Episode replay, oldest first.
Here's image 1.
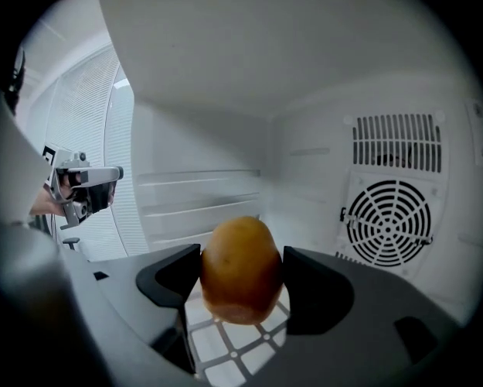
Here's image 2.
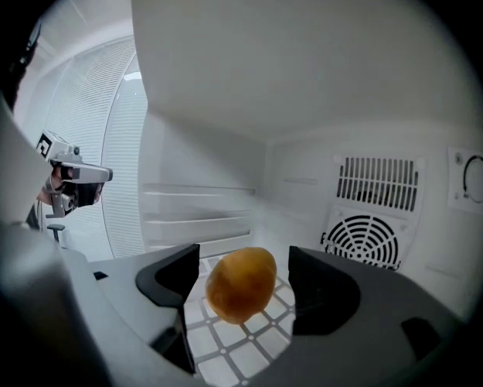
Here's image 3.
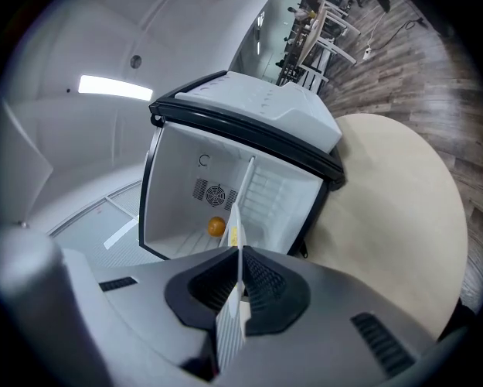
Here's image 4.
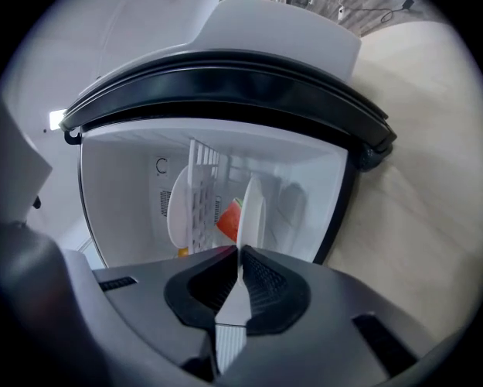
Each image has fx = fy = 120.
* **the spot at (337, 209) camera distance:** 11 cm
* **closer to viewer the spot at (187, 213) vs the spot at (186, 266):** The spot at (186, 266)
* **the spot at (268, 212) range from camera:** 32 cm
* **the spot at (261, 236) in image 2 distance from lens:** 22 cm
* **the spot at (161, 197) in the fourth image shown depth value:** 34 cm
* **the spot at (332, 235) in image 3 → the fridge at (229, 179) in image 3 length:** 39 cm
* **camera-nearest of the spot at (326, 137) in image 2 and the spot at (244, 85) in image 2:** The spot at (244, 85) in image 2
